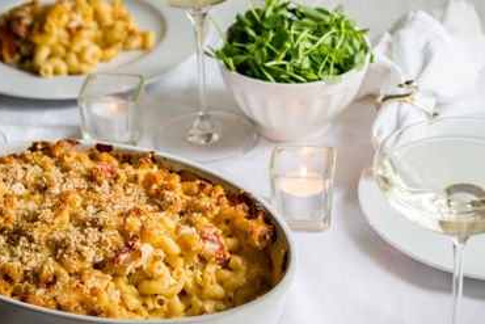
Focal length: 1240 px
Input: Tell me if the wine glass stem at (203, 116) is farther away than the glass votive holder at (303, 185). Return JSON.
Output: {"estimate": true}
Input: If you measured straight from the glass votive holder at (303, 185) to the spot at (50, 15) with a ruler, what would you get? (in mm) A rough figure will do. Return JSON.
Output: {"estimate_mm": 329}
Input: The spot at (50, 15) closer than the spot at (156, 171)? Return JSON.
Output: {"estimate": false}
Input: Estimate the camera's range to the spot at (351, 248). (in mm) A rough figure will do. Return JSON.
Output: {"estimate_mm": 905}
